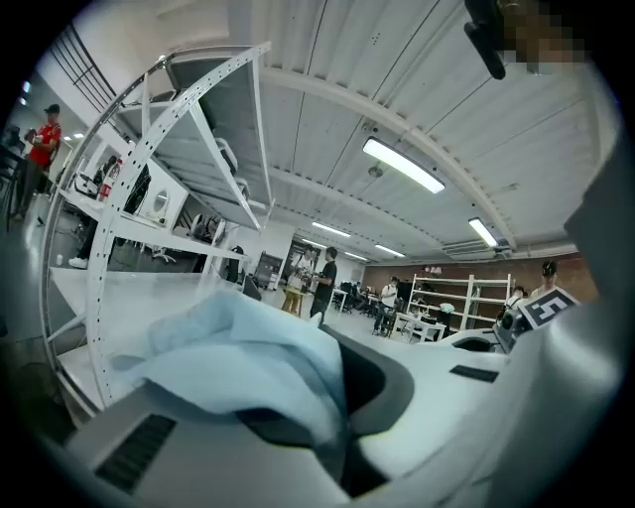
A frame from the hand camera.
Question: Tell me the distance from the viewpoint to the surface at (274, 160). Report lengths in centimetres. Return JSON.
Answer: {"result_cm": 256.4}

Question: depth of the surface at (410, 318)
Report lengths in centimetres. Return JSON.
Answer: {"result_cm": 230.1}

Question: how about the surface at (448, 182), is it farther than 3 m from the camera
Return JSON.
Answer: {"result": false}

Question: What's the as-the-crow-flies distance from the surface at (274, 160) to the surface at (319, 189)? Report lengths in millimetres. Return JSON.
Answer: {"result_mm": 1068}

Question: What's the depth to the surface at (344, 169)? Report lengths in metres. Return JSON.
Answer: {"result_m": 2.359}

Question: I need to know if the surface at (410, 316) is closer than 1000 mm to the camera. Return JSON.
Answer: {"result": false}

